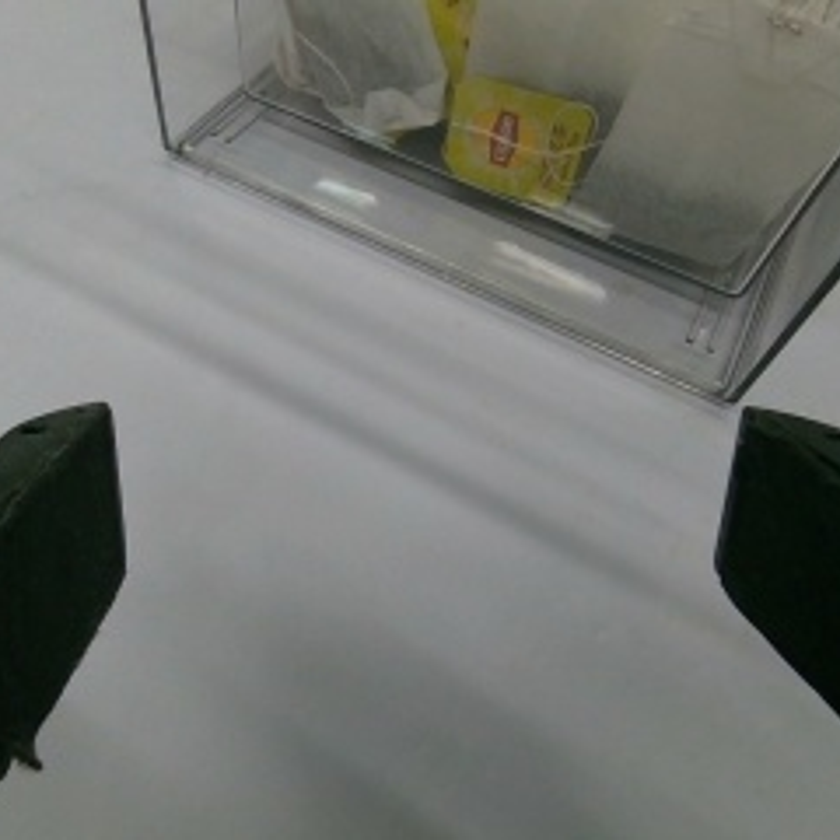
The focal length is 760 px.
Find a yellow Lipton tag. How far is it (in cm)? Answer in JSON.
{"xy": [523, 131], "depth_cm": 17.3}
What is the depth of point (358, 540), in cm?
14.8
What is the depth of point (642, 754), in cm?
12.9
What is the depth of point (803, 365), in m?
0.177
